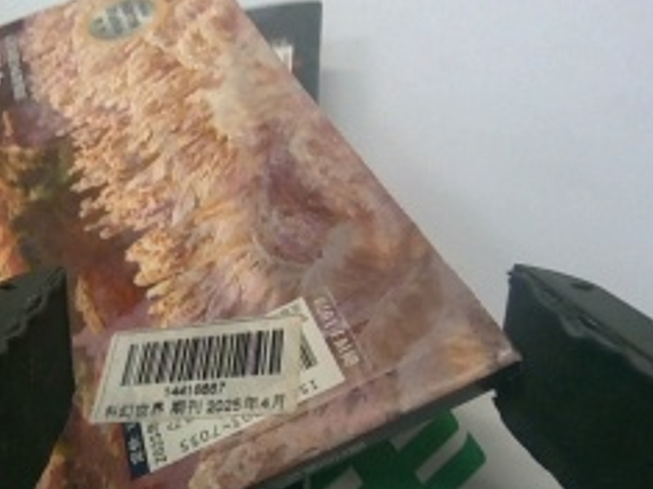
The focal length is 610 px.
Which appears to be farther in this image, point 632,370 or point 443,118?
point 443,118

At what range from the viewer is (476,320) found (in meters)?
0.10

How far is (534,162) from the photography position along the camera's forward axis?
19.2cm

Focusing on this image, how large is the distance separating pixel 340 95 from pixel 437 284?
133 mm

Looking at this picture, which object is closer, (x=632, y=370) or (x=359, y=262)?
(x=632, y=370)

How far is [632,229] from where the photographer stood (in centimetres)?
17.4

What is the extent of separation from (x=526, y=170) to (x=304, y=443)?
0.13 m

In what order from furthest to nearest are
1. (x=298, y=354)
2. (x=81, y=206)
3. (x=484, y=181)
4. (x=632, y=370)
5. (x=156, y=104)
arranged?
(x=484, y=181) → (x=156, y=104) → (x=81, y=206) → (x=298, y=354) → (x=632, y=370)

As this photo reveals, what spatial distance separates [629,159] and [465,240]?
0.05m

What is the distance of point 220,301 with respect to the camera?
0.345 ft

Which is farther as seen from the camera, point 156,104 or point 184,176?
point 156,104

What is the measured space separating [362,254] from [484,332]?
0.03 meters

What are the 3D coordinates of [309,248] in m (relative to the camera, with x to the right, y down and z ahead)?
(-0.003, 0.001, 0.114)

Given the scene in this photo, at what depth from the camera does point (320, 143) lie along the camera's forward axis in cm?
14.4

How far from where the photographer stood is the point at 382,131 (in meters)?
0.21

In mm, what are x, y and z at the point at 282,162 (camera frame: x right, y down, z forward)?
(-11, -19, 141)

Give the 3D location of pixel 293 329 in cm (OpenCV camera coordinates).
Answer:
(-0.6, 1.4, 9.8)

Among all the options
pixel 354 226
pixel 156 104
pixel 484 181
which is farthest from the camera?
pixel 484 181

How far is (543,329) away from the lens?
0.284 feet

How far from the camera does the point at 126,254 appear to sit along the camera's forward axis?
0.12m

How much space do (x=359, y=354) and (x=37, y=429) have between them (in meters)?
0.05

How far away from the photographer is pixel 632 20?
8.89 inches
